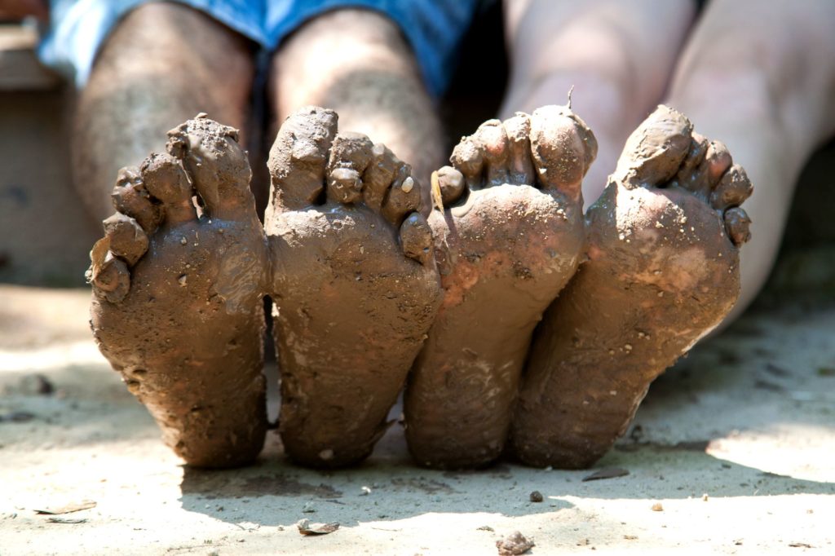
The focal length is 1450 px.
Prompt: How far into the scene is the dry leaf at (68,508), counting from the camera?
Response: 84.2 centimeters

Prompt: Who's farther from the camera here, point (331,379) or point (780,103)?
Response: Point (780,103)

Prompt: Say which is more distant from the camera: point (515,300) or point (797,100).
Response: Point (797,100)

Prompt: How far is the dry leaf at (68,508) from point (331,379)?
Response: 17.0 centimeters

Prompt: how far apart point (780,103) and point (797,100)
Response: 3.1 centimeters

